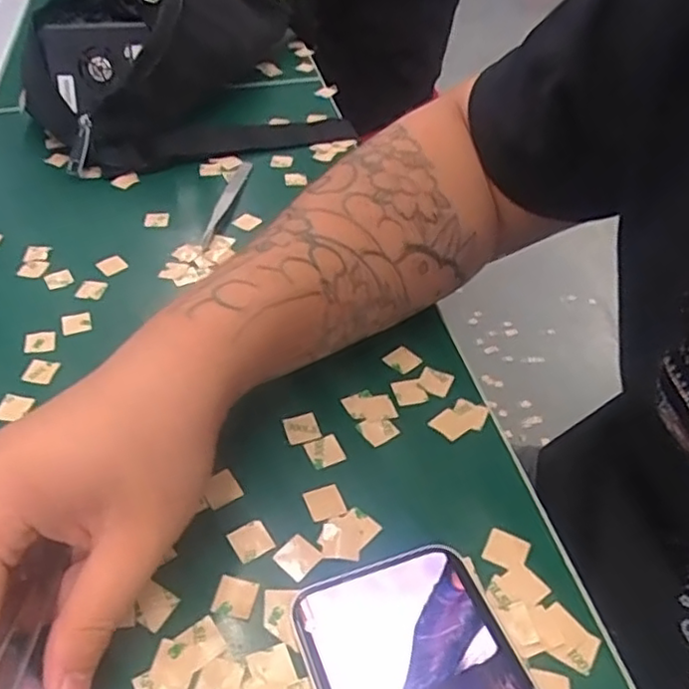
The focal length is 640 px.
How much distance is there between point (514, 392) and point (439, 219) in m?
1.08

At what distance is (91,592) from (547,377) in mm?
1279

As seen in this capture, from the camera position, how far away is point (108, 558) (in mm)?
198

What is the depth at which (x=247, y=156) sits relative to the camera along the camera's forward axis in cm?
48.8

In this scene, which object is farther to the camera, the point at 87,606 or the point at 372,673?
the point at 372,673

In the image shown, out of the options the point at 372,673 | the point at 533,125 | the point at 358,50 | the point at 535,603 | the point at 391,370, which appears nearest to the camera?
the point at 372,673

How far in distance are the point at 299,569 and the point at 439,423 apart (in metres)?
0.10

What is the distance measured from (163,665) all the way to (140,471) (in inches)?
3.06

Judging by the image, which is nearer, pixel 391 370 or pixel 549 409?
pixel 391 370

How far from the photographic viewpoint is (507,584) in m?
0.25

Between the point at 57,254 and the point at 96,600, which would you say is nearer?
the point at 96,600

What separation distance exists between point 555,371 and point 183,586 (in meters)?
1.24

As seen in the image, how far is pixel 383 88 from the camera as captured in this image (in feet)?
3.93

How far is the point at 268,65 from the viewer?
61.8 cm

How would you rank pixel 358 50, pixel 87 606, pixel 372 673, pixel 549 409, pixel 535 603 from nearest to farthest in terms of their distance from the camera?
pixel 87 606 < pixel 372 673 < pixel 535 603 < pixel 358 50 < pixel 549 409

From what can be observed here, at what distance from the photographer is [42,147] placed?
1.664 feet

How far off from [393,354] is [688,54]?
176 millimetres

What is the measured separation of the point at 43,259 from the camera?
1.295 feet

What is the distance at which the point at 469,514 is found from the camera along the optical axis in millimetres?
276

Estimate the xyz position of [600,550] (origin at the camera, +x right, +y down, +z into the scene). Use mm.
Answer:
(120, 97, 313)

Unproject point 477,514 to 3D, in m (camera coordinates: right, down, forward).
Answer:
(0.055, 0.072, 0.276)

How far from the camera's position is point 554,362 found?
1389 millimetres

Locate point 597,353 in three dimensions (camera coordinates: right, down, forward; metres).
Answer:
(0.531, 0.020, 1.413)
